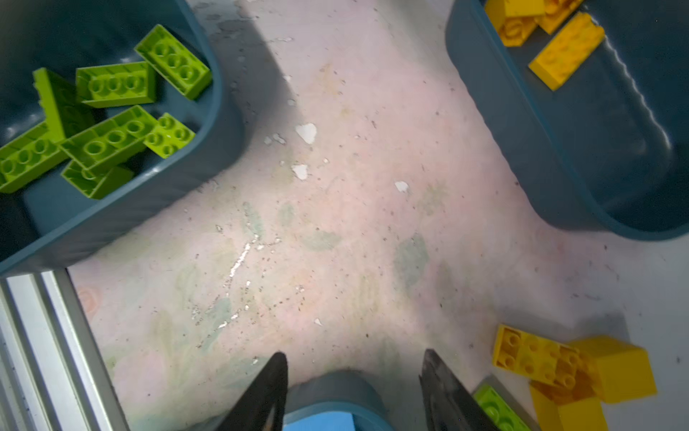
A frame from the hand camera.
With a gradient filter shading the upper part of the frame, which of the yellow brick located at column 580, row 38 or the green brick located at column 106, row 144 receives heavier shading?
Answer:
The yellow brick.
To move the view from the yellow brick located at column 580, row 38 over to the lime green lego located at column 161, row 50, should the frame pan right or left?
Answer:
Left.
If a bug swapped left and right in a detector, which object would it wrongly call the right one, the lime green lego located at column 161, row 50 or the yellow brick located at column 580, row 38?
Answer:
The lime green lego.
Would turning the camera to the right make the green brick located at column 106, row 144 drift toward the edge of the frame?
Answer:
Yes.
